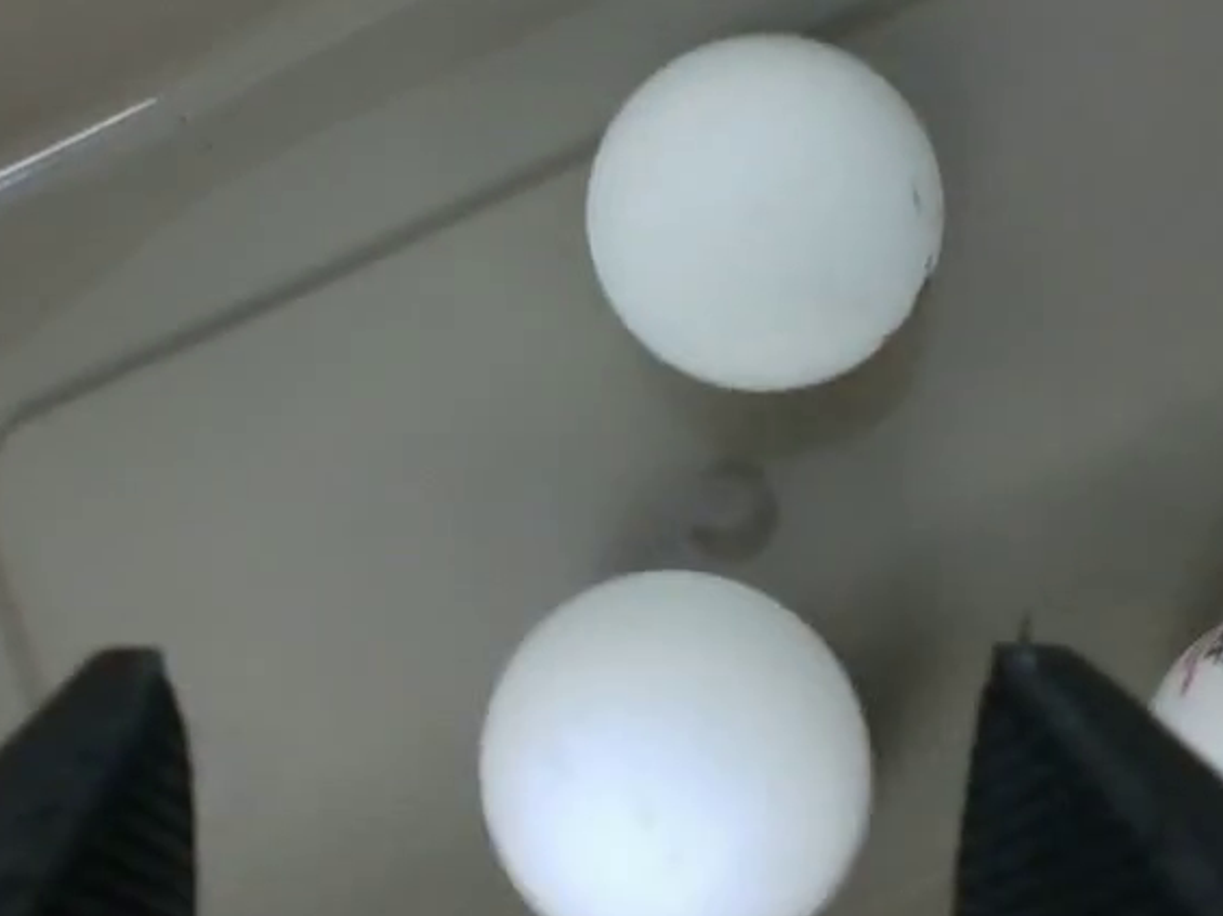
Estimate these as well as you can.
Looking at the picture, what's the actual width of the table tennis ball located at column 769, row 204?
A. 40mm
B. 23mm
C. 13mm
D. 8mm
A
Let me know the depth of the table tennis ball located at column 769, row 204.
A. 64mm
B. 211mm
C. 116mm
B
